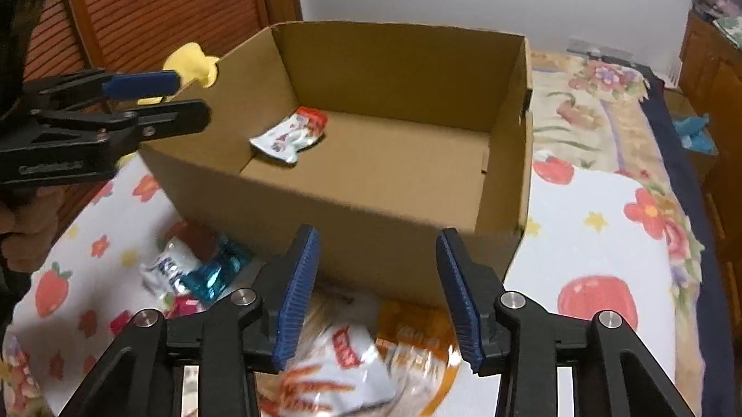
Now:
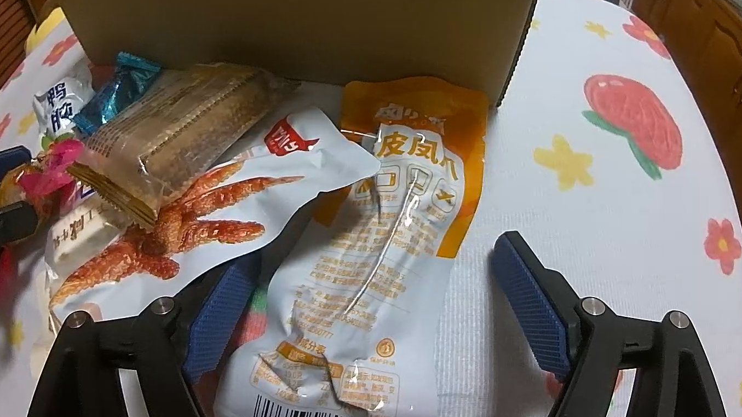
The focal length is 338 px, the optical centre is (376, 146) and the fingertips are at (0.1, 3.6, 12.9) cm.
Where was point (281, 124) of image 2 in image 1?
[343, 336]
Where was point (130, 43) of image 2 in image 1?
[216, 217]
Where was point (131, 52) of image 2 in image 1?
[224, 233]
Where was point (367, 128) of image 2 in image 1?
[392, 340]
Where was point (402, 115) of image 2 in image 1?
[413, 336]
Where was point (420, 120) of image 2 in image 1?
[423, 341]
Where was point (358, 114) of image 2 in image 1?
[388, 328]
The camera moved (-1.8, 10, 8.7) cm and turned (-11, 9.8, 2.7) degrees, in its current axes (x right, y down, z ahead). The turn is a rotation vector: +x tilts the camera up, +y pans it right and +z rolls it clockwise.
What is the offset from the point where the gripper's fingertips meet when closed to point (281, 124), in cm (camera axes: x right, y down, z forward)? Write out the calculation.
Match in image 1: (343, 336)
Lens distortion: too large to triangulate
Depth by eye ≈ 13.6 cm
Right of the camera = (x − centre x) × depth ÷ focal length = (281 − 376) × 13.6 ÷ 338 = -3.8 cm
Down from the camera = (y − centre y) × depth ÷ focal length = (124 − 146) × 13.6 ÷ 338 = -0.9 cm
Offset = (right, down, depth) − fingertips = (-3.8, -0.9, 13.6) − (0.1, 3.6, 12.9) = (-3.9, -4.5, 0.7) cm
Would closing now pinch that exact spot? no
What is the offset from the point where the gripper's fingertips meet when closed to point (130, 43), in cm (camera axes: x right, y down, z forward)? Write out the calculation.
Match in image 1: (216, 217)
Lens distortion: too large to triangulate
Depth by eye ≈ 16.9 cm
Right of the camera ≈ -16.0 cm
Down from the camera ≈ -6.7 cm
Offset = (right, down, depth) − fingertips = (-16.0, -6.7, 16.9) − (0.1, 3.6, 12.9) = (-16.1, -10.3, 4.0) cm
Would closing now pinch that exact spot? no
